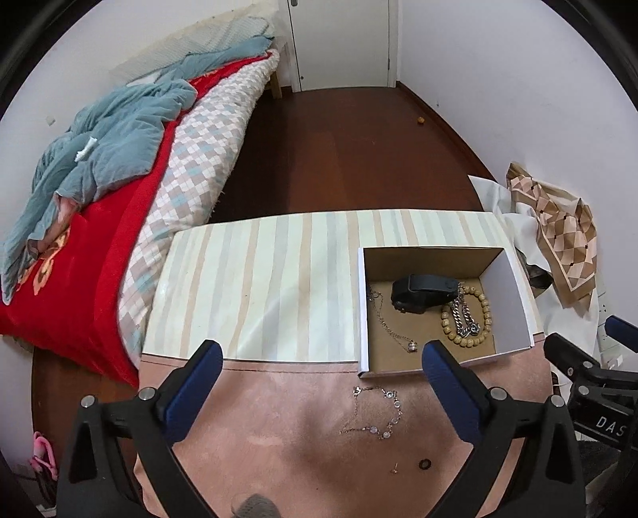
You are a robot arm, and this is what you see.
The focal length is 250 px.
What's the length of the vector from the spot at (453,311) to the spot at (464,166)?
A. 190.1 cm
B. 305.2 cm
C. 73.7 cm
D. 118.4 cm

D.

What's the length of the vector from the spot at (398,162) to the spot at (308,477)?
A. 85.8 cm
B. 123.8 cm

B.

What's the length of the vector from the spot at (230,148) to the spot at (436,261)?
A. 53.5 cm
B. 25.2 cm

A.

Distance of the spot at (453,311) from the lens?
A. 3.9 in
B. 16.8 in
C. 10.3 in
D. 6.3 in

C.

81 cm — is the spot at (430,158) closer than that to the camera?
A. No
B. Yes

A.

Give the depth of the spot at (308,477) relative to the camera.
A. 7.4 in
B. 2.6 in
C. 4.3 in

A.

